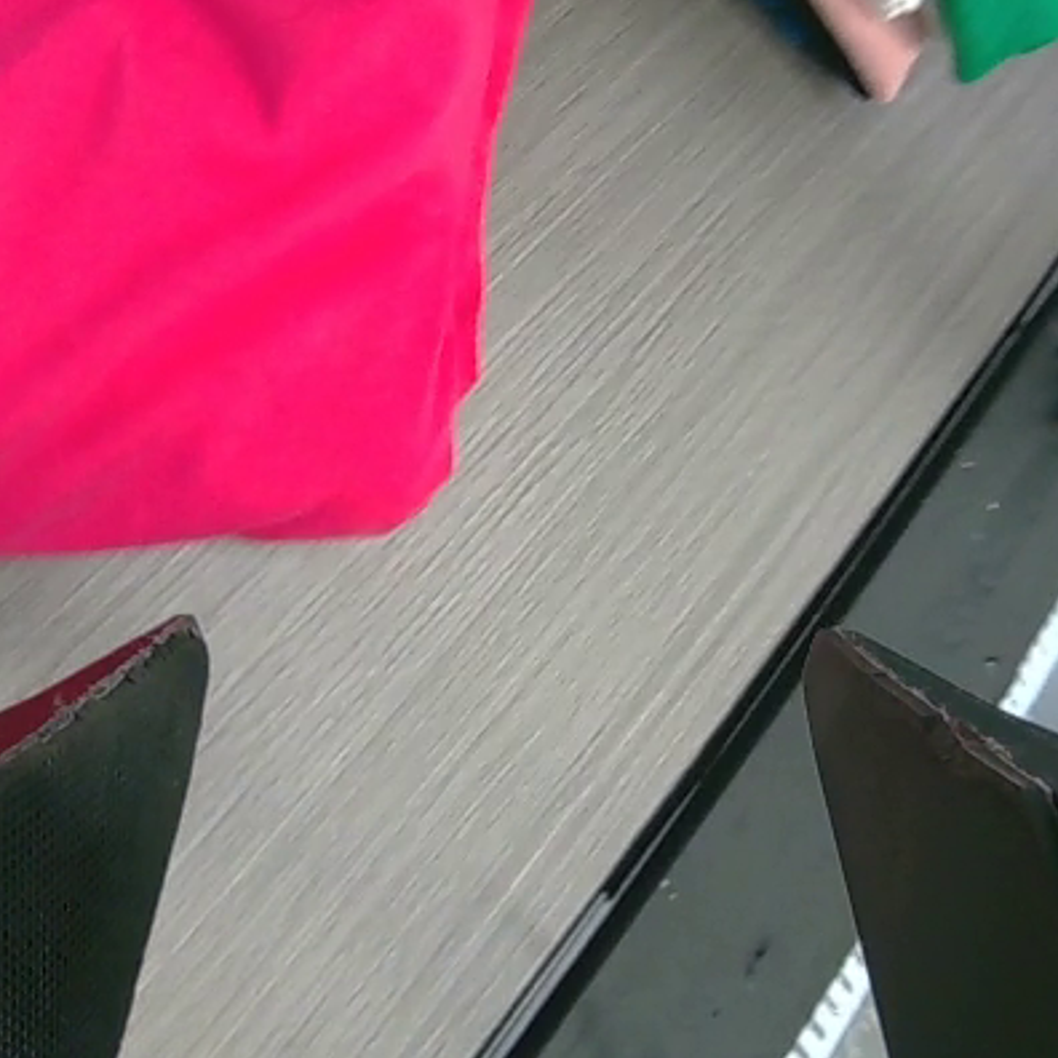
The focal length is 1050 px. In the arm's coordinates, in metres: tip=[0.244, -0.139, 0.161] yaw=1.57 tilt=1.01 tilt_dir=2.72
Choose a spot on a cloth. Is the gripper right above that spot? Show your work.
Cloth: pixel (86, 172)
Spot straight below the gripper: (206, 584)
Offset right in the picture ~ -0.039 m
Offset up in the picture ~ 0.089 m
Picture right, in the arm's axes = (cos(yaw), sin(yaw)) = (cos(1.57), sin(1.57)) = (0.001, 1.000)
Picture up, in the arm's axes = (-sin(yaw), cos(yaw)) = (-1.000, 0.001)
Move = offset right * picture right + offset up * picture up = -0.039 * (0.001, 1.000) + 0.089 * (-1.000, 0.001) = (-0.089, -0.039) m
New position = tip + move = (0.244, -0.139) + (-0.089, -0.039) = (0.155, -0.178) m
Length of the move = sqrt((-0.089)**2 + (-0.039)**2) = 0.097 m
Lined up (within 0.02 m)? 0.097 >= 0.02, so no
